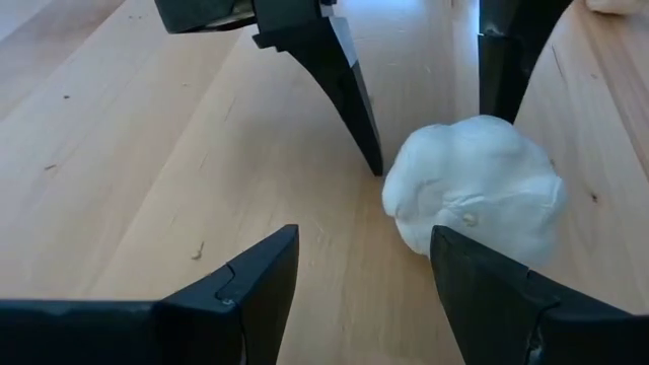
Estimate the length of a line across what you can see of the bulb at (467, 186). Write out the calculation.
Real size ≈ 5.7 cm
Endpoints: (386, 179), (565, 196)
Apparent size = √((565 - 386)² + (196 - 179)²) = 180 px
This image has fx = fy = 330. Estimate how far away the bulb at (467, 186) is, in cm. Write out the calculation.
Depth = focal length · real size / apparent size = 330 · 5.7 / 180 = 10.4 cm
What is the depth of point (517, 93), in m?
0.129
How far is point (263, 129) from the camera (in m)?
0.172
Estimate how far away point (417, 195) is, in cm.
11.2
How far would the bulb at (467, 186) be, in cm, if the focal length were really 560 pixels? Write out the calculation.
Depth = focal length · real size / apparent size = 560 · 5.7 / 180 = 17.7 cm
